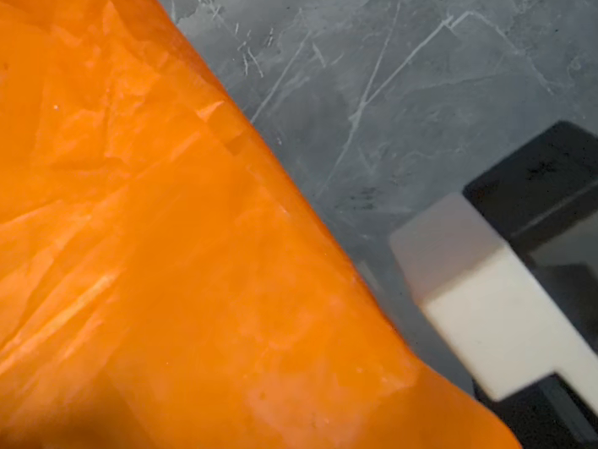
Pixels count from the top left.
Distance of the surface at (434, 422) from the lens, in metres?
around 0.133 metres
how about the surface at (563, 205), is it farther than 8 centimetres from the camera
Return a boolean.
true
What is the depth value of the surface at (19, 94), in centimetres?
around 10.0 centimetres
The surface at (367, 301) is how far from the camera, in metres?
around 0.138 metres
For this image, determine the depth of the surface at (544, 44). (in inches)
around 14.0 inches
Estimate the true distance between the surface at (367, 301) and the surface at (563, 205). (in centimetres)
around 4.1 centimetres
